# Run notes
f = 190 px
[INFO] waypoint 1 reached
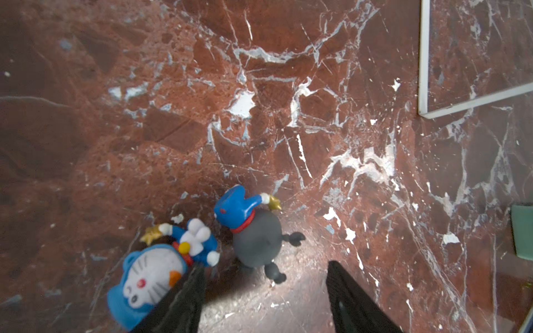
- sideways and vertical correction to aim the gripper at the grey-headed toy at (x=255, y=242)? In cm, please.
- 0.5 centimetres left, then 1.2 centimetres up
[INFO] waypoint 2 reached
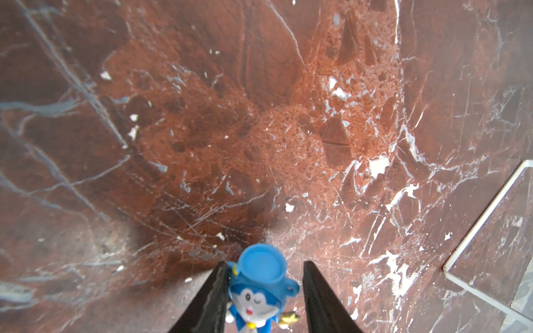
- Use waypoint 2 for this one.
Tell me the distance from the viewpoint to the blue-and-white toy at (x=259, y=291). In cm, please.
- 8.3 centimetres
